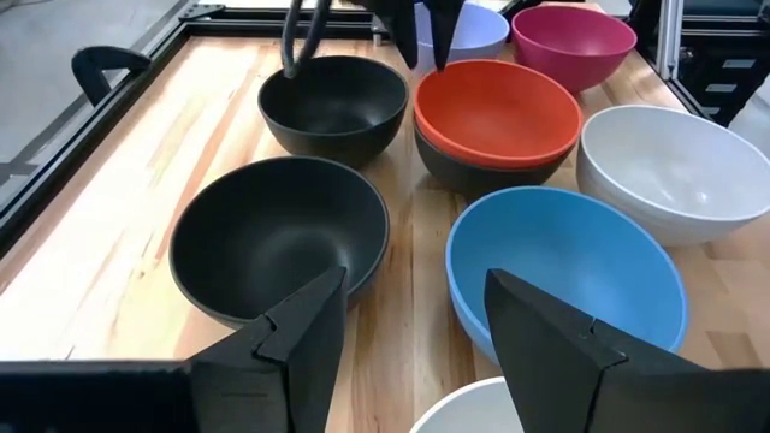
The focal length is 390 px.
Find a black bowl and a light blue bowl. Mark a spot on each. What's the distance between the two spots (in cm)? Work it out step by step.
Black bowl: pixel (286, 218), depth ≈ 34.0 cm
Light blue bowl: pixel (538, 232), depth ≈ 31.3 cm
Offset in the image plane ≈ 20.9 cm
Depth offset = 34.0 - 31.3 = 2.7 cm
Total distance = sqrt(offset in the image plane^2 + depth offset^2) = sqrt(20.9^2 + 2.7^2) = 21.1 cm
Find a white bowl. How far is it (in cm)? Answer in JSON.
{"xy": [477, 409], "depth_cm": 19.8}
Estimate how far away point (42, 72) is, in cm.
232.3
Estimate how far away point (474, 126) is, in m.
0.420
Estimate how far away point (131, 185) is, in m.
0.407
